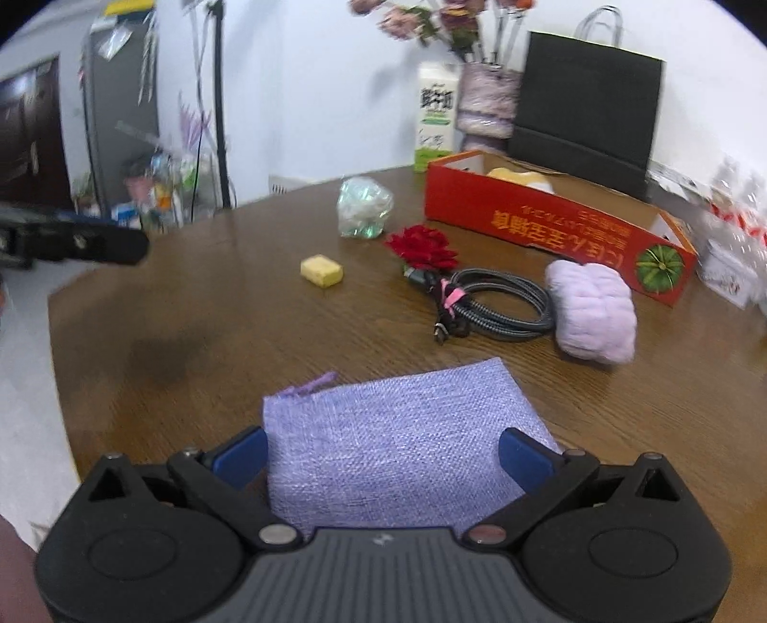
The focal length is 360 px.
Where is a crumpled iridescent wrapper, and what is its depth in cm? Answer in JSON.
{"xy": [363, 207], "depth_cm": 33.3}
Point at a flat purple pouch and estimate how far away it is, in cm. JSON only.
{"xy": [398, 441], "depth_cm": 16.8}
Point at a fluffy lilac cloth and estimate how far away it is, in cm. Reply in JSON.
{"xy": [592, 311], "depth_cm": 19.5}
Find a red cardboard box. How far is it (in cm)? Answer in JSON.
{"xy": [565, 225], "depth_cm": 32.9}
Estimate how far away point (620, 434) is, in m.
0.18
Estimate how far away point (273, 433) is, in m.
0.17
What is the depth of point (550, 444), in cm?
16.5
